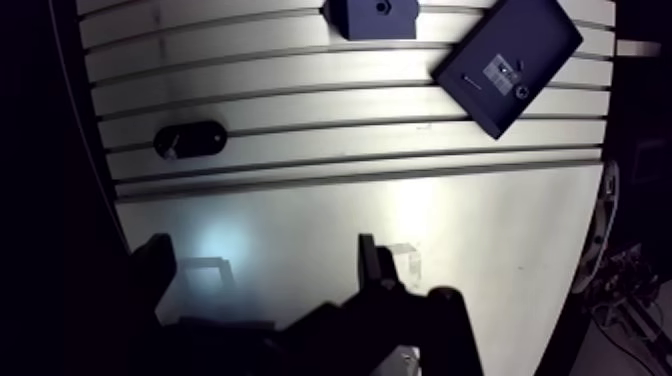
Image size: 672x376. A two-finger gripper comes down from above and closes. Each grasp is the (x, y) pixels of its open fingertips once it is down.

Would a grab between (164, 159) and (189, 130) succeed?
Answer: Yes

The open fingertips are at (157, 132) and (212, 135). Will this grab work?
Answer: No

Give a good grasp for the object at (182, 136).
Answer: [[176, 123], [191, 172]]

